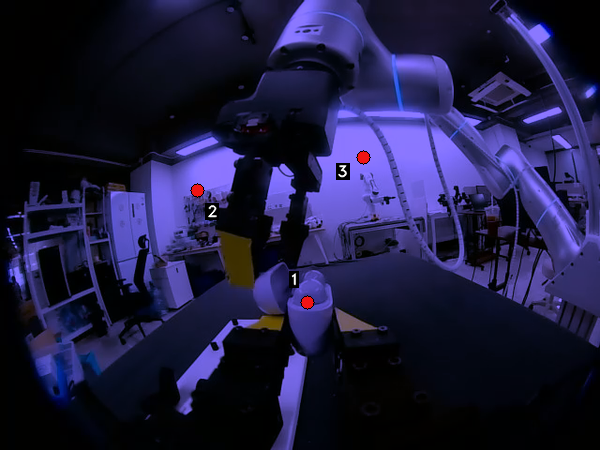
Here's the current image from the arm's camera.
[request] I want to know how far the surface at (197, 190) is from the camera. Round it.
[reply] 10 feet.
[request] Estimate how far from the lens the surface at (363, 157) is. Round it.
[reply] 10 feet.
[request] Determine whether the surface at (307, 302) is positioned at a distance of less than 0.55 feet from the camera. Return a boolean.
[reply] True
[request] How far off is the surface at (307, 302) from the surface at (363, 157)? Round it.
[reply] 11 feet.
